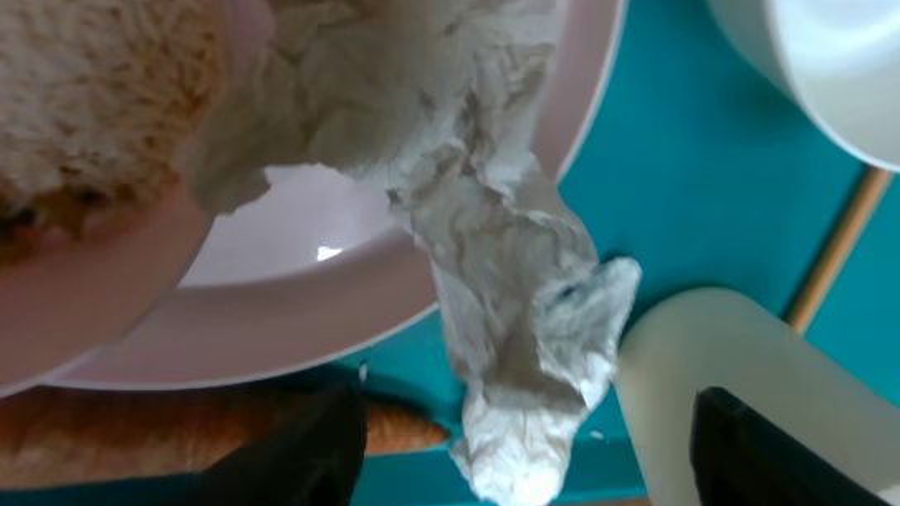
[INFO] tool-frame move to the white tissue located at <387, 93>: 21 millimetres to the left; 54 millimetres up; 10 millimetres forward
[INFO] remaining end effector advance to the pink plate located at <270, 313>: 40 millimetres
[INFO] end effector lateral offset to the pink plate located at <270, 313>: 65 millimetres to the left
